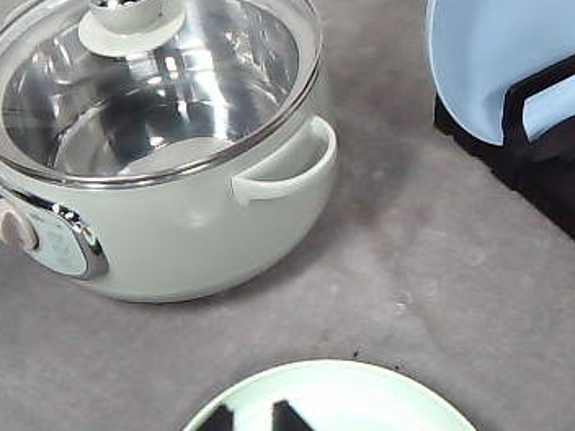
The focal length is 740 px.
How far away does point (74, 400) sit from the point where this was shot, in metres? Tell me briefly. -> Point (74, 400) is at a depth of 0.481 metres.
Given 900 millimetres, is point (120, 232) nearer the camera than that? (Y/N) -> Y
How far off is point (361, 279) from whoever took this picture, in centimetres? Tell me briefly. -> Point (361, 279) sits 52.6 centimetres from the camera.
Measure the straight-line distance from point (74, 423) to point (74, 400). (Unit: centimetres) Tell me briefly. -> distance from point (74, 423) to point (74, 400) is roughly 1.7 centimetres
